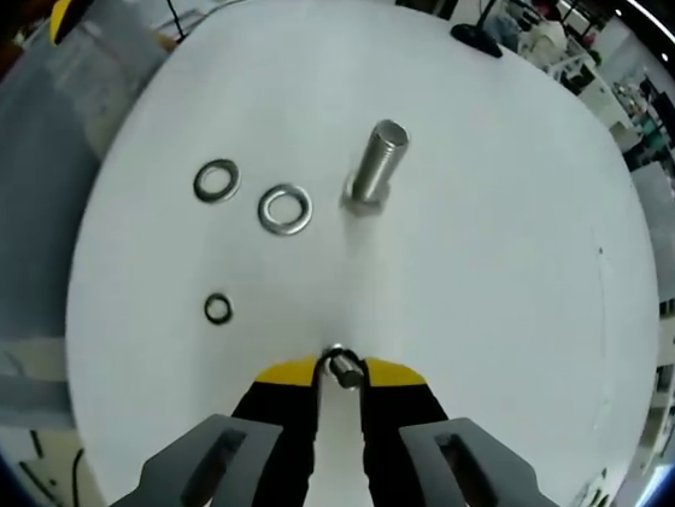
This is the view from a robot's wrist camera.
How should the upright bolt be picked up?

Grip its shaft from both sides and lift it straight up.

closest to cam between the spot at pixel [270, 239] and the spot at pixel [357, 162]?

the spot at pixel [270, 239]

Does the spot at pixel [301, 169] lie farther from the camera than the small washer @ [218, 308]? Write 1 for yes and 0 for no.

1

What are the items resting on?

A smooth white tabletop.

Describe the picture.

A gripper with black and yellow fingers holds a small metal bolt above a white table, where a larger bolt and three metal rings lie.

How far does the spot at pixel [520, 281] lie from the point of view of this shot?

17.1cm

